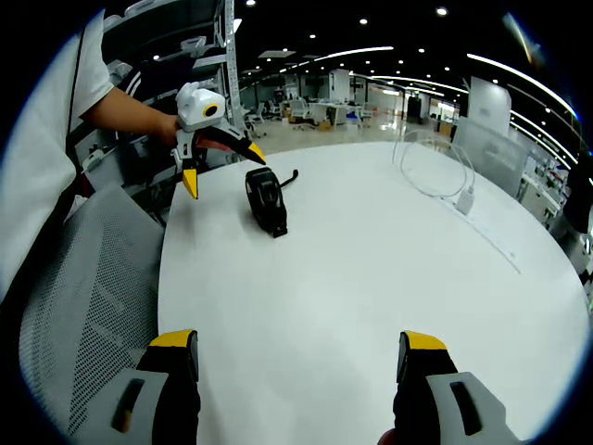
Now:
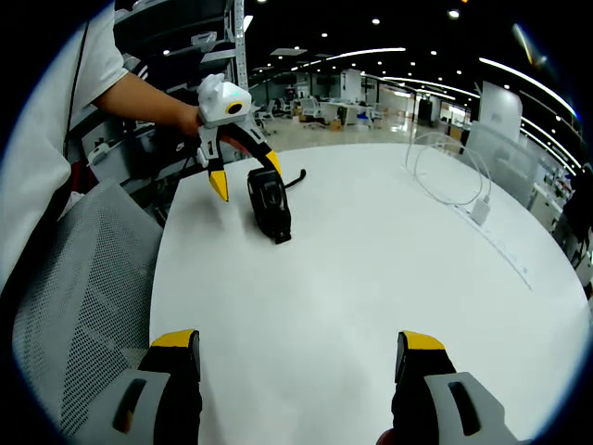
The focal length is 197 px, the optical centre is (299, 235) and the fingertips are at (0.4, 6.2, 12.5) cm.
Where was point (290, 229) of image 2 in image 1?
[286, 224]
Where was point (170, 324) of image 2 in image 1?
[173, 323]
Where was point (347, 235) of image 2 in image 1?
[339, 229]
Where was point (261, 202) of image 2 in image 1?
[259, 200]
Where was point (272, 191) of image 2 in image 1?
[269, 190]
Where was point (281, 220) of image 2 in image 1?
[277, 216]
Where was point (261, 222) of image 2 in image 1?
[259, 218]
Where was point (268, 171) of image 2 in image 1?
[264, 172]
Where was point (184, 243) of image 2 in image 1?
[186, 242]
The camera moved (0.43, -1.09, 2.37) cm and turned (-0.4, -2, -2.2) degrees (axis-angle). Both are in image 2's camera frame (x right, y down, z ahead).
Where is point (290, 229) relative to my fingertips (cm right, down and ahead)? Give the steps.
Same point in image 1: (286, 224)
Lens distortion: small
Corrected for the turn = (286, 224) rotated by (0.4, 2, 2.2) degrees = (293, 222)
Parallax in y = 222 - 229 = -7 px, too small to triangulate
Depth ~ 29.1 cm
Right of the camera = (x - centre x) * depth / focal length = (290 - 299) * 29.1 / 197 = -1.3 cm
Down from the camera = (y - centre y) * depth / focal length = (229 - 235) * 29.1 / 197 = -0.9 cm
Offset = (right, down, depth) - fingertips = (-1.3, -0.9, 29.1) - (0.4, 6.2, 12.5) = (-1.7, -7.1, 16.6) cm
Is that point where the fingertips would close? no
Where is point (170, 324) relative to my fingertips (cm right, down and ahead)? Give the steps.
Same point in image 1: (173, 323)
Lens distortion: too large to triangulate
Depth ~ 17.2 cm
Right of the camera ~ -14.8 cm
Down from the camera ~ 10.1 cm
Offset = (right, down, depth) - fingertips = (-14.8, 10.1, 17.2) - (0.4, 6.2, 12.5) = (-15.2, 3.9, 4.7) cm
Is that point where the fingertips would close? no
